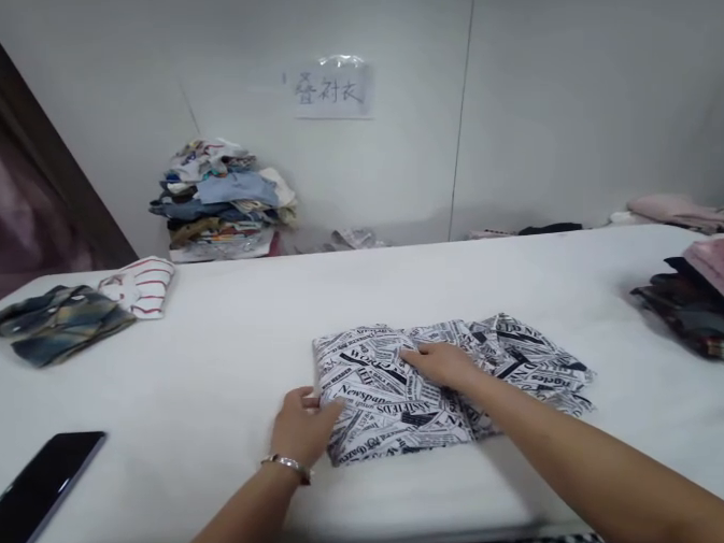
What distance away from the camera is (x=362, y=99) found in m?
1.318

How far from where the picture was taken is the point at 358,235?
5.283ft

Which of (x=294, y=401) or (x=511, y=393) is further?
(x=294, y=401)

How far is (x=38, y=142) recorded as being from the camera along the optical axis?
1.572 m

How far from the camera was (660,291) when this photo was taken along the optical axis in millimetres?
635

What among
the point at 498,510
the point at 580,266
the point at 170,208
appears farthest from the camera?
the point at 170,208

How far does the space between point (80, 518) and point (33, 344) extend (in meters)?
0.443

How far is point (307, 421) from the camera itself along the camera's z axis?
345 mm

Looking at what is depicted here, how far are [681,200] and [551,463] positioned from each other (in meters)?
2.072

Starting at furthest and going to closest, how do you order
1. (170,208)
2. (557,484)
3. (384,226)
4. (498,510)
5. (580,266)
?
1. (384,226)
2. (170,208)
3. (580,266)
4. (498,510)
5. (557,484)

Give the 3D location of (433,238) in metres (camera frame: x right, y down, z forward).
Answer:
(0.341, -0.202, 1.674)

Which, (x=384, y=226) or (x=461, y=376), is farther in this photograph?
(x=384, y=226)

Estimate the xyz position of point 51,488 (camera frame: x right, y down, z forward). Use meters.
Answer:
(-0.373, 0.346, 0.348)

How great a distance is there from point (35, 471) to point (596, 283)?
1037mm

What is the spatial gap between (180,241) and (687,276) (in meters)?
1.374

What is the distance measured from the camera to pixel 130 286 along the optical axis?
78.8 centimetres

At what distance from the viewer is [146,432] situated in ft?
1.371

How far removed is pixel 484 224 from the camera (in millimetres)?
1705

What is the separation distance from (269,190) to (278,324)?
0.820m

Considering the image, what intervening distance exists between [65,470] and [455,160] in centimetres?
171.0

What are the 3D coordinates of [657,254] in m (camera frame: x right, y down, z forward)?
(0.754, -0.050, 0.901)

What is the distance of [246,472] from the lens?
1.190 ft
